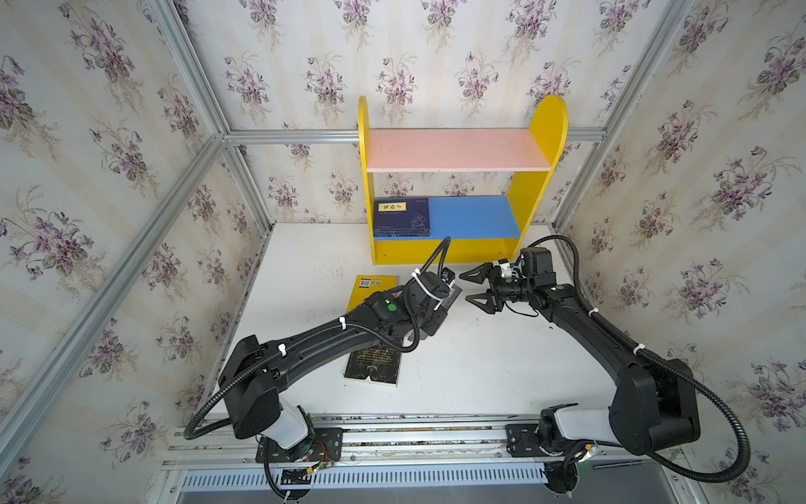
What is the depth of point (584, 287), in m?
1.12
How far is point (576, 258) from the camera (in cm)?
66.2
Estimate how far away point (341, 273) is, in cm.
108.2
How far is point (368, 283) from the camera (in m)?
1.03
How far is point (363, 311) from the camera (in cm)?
52.4
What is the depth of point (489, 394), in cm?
82.4
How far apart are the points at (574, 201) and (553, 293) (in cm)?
72.6
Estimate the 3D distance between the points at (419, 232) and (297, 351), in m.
0.62
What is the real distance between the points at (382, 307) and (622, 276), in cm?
82.2
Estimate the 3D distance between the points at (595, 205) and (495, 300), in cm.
59.3
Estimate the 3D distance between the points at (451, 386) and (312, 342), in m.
0.52
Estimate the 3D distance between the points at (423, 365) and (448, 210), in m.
0.53
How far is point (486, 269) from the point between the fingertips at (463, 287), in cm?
9.6
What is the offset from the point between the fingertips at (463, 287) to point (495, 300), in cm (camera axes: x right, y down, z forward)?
6.6, 2.5, -7.0
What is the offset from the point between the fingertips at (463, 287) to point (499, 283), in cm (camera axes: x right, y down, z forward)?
7.4, -1.6, -7.7
